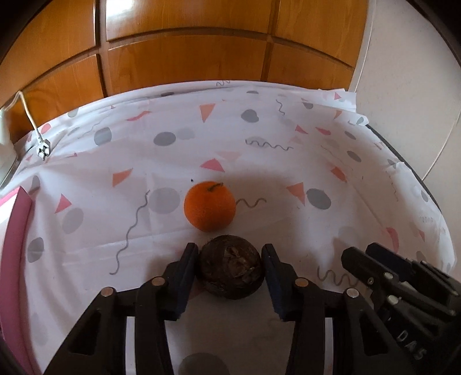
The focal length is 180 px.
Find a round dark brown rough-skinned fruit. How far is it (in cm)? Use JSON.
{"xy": [232, 270], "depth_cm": 9.6}
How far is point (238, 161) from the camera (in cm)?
19.8
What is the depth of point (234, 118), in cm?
25.4
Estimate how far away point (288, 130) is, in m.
0.26
